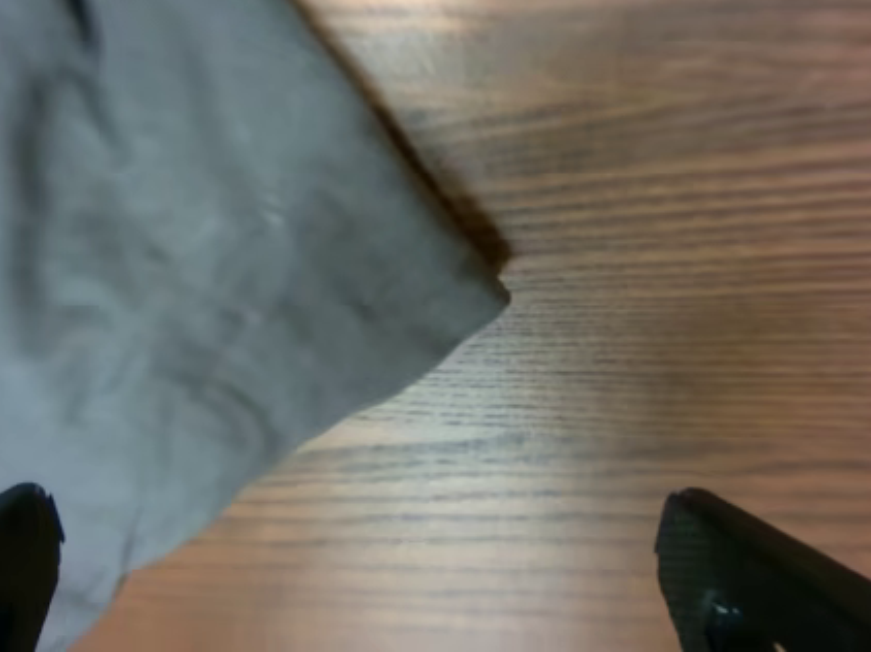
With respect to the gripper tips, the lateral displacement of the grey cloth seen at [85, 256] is 8.1 cm to the left.
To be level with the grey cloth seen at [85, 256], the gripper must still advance 11.0 cm.
